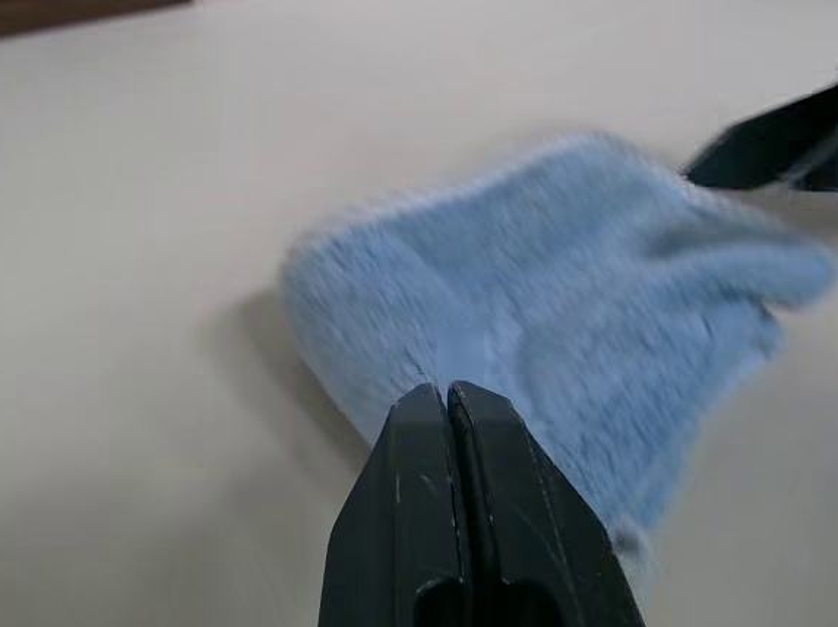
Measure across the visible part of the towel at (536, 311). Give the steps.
True size: about 11.9 cm
Edges: (346, 216), (716, 402)
Size in the image = sqrt((716 - 346)^2 + (402 - 216)^2) = 414 px
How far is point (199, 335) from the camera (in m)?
0.188
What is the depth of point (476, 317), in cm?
17.0
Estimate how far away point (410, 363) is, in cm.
14.5
